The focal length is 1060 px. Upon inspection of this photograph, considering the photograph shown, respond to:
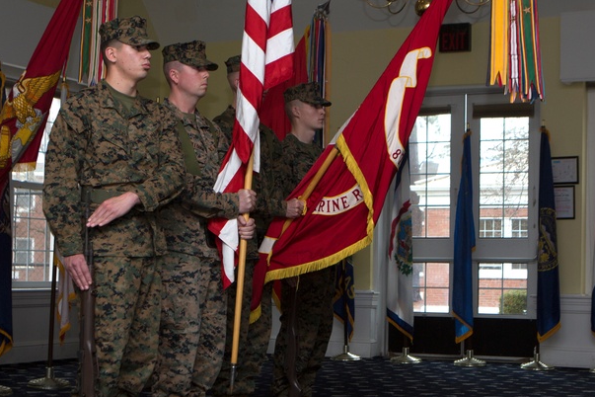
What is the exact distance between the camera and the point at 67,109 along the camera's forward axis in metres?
3.51

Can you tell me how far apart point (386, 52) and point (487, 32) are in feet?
2.86

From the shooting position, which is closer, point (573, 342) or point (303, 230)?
point (303, 230)

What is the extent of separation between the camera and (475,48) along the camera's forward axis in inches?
346

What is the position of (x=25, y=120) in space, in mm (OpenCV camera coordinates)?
(-1337, -380, 5180)

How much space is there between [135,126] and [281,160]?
1.16 metres

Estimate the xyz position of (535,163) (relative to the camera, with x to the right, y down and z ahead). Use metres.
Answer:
(1.94, -0.29, 8.72)

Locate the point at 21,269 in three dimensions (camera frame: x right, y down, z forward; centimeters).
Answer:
(-216, 55, 829)

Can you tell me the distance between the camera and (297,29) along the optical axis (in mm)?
9241

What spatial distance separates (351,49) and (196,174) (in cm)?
545

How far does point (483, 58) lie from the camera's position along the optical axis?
8721 mm

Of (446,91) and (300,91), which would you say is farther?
(446,91)

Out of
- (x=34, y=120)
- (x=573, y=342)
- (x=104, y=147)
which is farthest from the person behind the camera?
(x=573, y=342)

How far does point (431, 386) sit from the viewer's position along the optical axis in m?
6.78

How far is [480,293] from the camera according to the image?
8976mm

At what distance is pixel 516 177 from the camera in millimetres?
8864

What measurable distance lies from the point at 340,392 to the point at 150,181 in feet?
10.1

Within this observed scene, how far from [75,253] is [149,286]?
369 millimetres

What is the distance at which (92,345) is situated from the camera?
3368 mm

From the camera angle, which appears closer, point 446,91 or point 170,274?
point 170,274

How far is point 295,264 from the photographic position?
4342mm

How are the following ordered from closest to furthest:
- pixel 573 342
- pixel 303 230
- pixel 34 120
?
pixel 303 230, pixel 34 120, pixel 573 342

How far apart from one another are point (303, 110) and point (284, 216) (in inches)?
23.6
